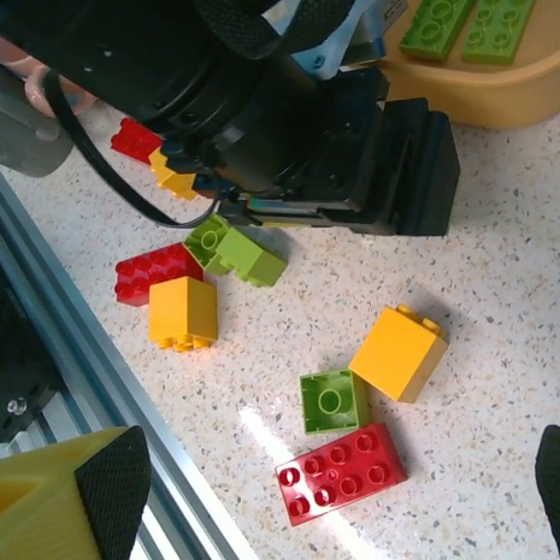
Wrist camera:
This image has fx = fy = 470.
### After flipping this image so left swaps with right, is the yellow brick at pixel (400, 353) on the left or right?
left

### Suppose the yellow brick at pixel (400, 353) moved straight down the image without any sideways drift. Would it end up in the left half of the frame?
no

